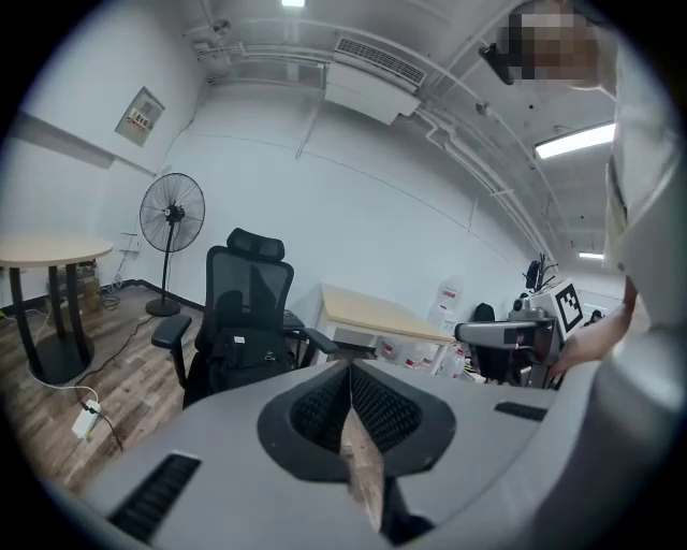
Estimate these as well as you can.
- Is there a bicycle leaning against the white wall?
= No, there isn't.
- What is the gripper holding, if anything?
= The gripper doesn't appear to be holding anything.
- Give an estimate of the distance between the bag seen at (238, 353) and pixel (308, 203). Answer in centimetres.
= 157
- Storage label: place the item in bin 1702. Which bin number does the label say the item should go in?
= The label says it should go in bin 1702.
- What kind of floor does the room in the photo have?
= The room has a wood-look plank floor.
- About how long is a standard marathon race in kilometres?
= A standard marathon is about 42.2 kilometres long.
